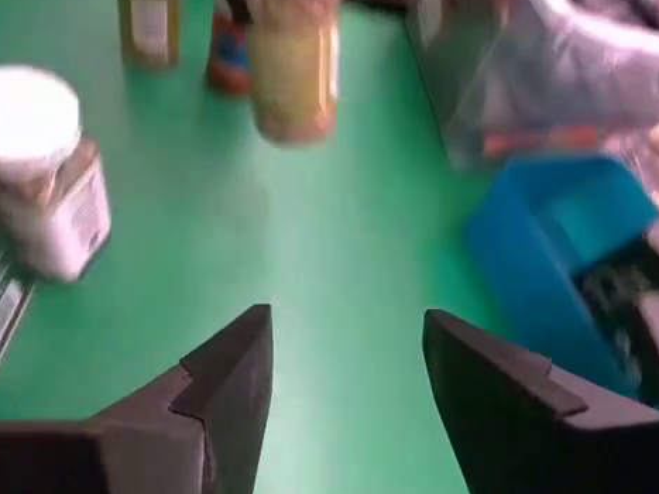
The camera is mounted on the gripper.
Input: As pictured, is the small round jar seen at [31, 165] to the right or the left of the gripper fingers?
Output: left
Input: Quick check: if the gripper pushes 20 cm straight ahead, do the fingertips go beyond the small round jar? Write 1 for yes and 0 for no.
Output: 1
